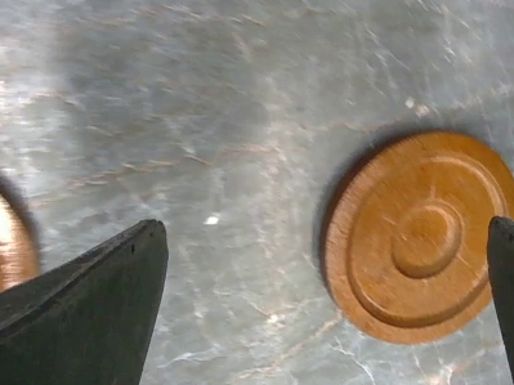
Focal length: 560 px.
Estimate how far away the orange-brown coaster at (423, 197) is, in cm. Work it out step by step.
Real span ~ 10.7 cm
Edge pixels: (381, 337), (455, 133)
Apparent span = sqrt((455 - 381)**2 + (337 - 133)**2) = 217 px
Depth = focal length * real span / apparent span = 560 * 10.7 / 217 = 27.6 cm
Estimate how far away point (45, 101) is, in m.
0.208
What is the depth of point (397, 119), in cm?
26.4
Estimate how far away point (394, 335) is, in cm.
27.8
